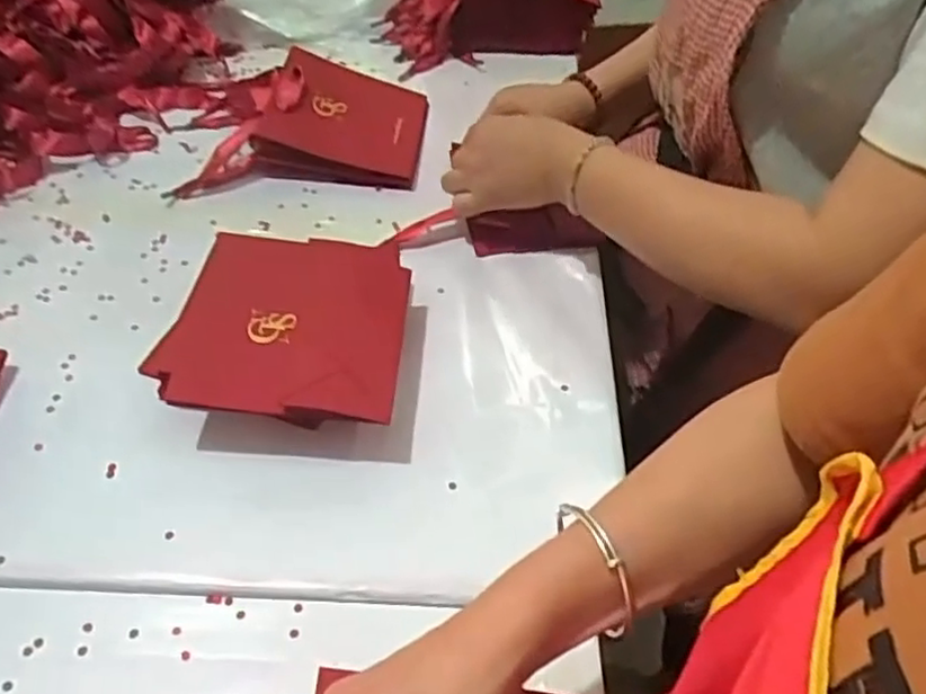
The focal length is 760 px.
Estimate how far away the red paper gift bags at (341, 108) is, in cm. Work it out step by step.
Edge pixels: (261, 115), (416, 174)
Physical span ~ 15.3 cm
Span in the image = sqrt((416 - 261)**2 + (174 - 115)**2) = 166 px
Distance = focal length * physical span / span in the image = 760 * 15.3 / 166 = 70.0 cm
